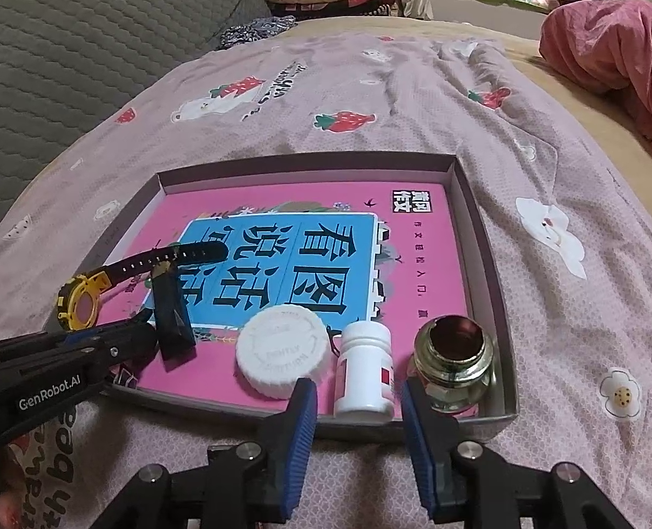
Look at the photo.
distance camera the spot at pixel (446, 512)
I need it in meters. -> 0.053 m
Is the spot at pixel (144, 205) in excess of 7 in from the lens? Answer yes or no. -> yes
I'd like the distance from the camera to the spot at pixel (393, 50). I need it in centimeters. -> 57.2 cm
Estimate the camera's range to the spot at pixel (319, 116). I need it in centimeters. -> 39.0 cm
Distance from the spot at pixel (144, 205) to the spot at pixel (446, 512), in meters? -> 0.345 m
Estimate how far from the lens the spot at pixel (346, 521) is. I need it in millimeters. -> 114 mm
